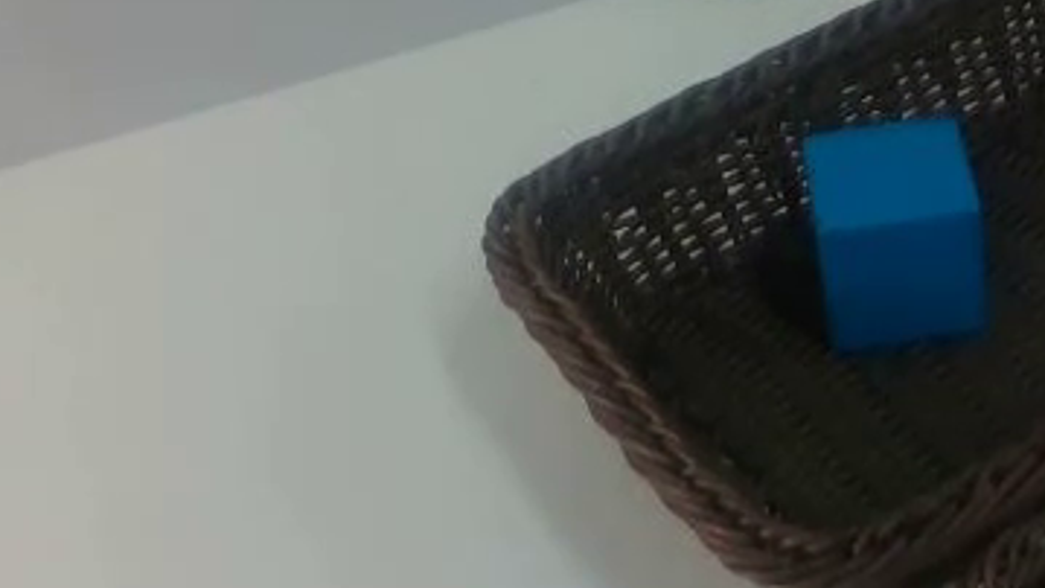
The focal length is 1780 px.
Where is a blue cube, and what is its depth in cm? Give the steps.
Position in the image: (895, 231)
Edge pixels: (882, 124), (915, 346)
Span in pixels = sqrt((915 - 882)**2 + (346 - 124)**2) = 224 px
Physical span ~ 7.0 cm
Depth = focal length * physical span / span in pixels = 1780 * 7.0 / 224 = 55.6 cm
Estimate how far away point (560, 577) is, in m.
0.54
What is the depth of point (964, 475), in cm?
45.9
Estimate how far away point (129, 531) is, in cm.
57.0
